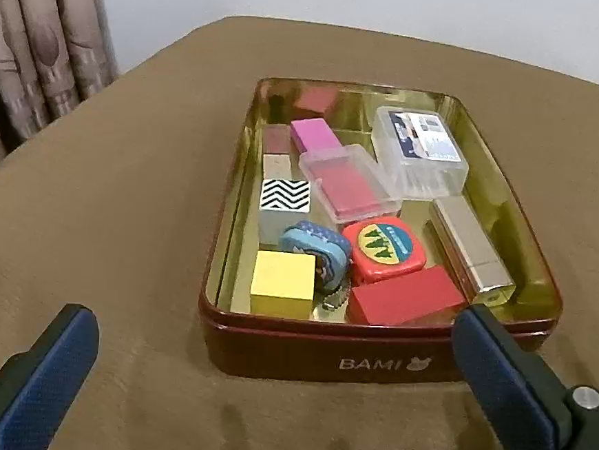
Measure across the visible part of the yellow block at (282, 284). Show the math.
Actual size: about 3.0 cm
Edge pixels: (251, 282), (314, 288)
Apparent size = sqrt((314 - 251)^2 + (288 - 282)^2) = 63 px
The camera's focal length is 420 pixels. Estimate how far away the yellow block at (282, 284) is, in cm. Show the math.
Depth = focal length * actual size / apparent size = 420 * 3.0 / 63 = 20.0 cm
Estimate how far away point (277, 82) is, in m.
0.34
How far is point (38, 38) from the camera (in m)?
0.68
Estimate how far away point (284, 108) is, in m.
0.35
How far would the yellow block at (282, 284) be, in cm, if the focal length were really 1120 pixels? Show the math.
Depth = focal length * actual size / apparent size = 1120 * 3.0 / 63 = 53.3 cm
